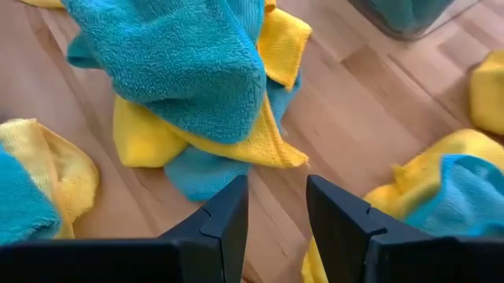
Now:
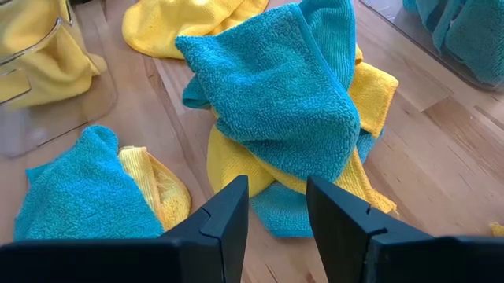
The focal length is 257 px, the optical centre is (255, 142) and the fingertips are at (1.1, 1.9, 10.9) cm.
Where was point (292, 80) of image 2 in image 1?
[189, 29]
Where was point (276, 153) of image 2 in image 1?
[182, 114]
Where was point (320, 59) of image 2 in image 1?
[222, 3]
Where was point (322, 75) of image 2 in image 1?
[224, 22]
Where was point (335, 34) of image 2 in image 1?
out of view
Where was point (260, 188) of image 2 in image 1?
[173, 153]
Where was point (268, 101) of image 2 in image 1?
[160, 54]
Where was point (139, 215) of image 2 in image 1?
[21, 199]
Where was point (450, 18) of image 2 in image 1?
out of view
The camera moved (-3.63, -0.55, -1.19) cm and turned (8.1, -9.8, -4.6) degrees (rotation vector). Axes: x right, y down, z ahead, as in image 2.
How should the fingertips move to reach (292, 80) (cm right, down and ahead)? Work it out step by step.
In image 1: (189, 29)
Lens distortion: small
With the camera's turn undone = (189, 29) rotated by (-8.1, 9.8, 4.6) degrees = (244, 70)
Shift in x = 244 - 292 = -48 px
Pixels from centre = 244 - 255 = -11 px
Depth = (focal length × move right - pixels from centre × move ahead) / shift = (257 × (-3.63) - (-11) × (-1.19)) / (-48) = (-932.91 - 13.09) / (-48) = -946 / (-48) = 19.7 cm
Right of the camera = (x - centre x) × depth / focal length = (292 - 255) × 19.7 / 257 = 2.8 cm
Down from the camera = (y - centre y) × depth / focal length = (80 - 142) × 19.7 / 257 = -4.8 cm
From the fingertips = (right, down, depth) - fingertips = (2.8, -4.8, 19.7) - (1.1, 1.9, 10.9) = (1.7, -6.7, 8.8) cm
Between the fingers? no
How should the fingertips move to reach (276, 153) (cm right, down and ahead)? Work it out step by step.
In image 1: (182, 114)
Lens distortion: small
With the camera's turn undone = (182, 114) rotated by (-8.1, 9.8, 4.6) degrees = (229, 147)
Shift in x = 229 - 276 = -47 px
Pixels from centre = 229 - 255 = -26 px
Depth = (focal length × move right - pixels from centre × move ahead) / shift = (257 × (-3.63) - (-26) × (-1.19)) / (-47) = (-932.91 - 30.94) / (-47) = -963.85 / (-47) = 20.5 cm
Right of the camera = (x - centre x) × depth / focal length = (276 - 255) × 20.5 / 257 = 1.7 cm
Down from the camera = (y - centre y) × depth / focal length = (153 - 142) × 20.5 / 257 = 0.9 cm
From the fingertips = (right, down, depth) - fingertips = (1.7, 0.9, 20.5) - (1.1, 1.9, 10.9) = (0.6, -1.0, 9.6) cm
Between the fingers? no
